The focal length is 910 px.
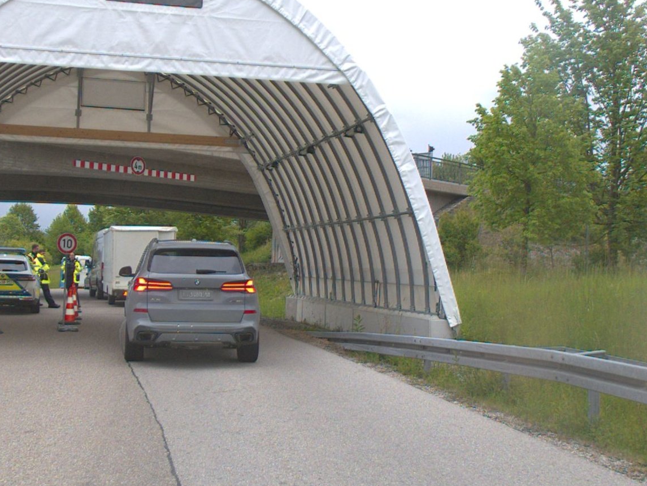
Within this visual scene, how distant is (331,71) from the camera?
15640 mm

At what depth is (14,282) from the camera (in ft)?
76.2

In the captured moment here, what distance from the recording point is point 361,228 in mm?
19832

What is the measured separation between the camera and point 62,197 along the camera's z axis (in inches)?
1828

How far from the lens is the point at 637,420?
339 inches

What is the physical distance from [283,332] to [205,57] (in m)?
7.27

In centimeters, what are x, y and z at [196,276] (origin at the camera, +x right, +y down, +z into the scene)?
(-174, 44, 1249)

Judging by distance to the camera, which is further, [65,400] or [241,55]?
[241,55]

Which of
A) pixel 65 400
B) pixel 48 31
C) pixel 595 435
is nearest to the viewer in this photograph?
pixel 595 435

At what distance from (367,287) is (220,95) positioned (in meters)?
6.70

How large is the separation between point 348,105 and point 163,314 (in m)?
6.69

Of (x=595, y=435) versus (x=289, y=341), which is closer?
(x=595, y=435)

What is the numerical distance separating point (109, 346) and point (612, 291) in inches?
330

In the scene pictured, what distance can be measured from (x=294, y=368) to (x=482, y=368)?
3000 millimetres

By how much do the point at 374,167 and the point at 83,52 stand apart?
20.2ft

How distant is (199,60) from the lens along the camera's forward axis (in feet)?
49.2

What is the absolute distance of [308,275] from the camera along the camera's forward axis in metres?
24.8

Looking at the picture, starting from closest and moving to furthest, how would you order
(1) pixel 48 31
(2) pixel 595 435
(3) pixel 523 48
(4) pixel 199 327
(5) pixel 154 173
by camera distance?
(2) pixel 595 435 < (4) pixel 199 327 < (1) pixel 48 31 < (3) pixel 523 48 < (5) pixel 154 173

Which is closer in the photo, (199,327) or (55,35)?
(199,327)

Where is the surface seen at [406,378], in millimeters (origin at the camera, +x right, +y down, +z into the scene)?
(1115, 1743, 12407)

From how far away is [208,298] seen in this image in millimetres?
12503

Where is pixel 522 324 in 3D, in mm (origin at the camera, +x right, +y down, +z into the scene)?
(3147, 1235, 14739)

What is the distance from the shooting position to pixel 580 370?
8816 millimetres
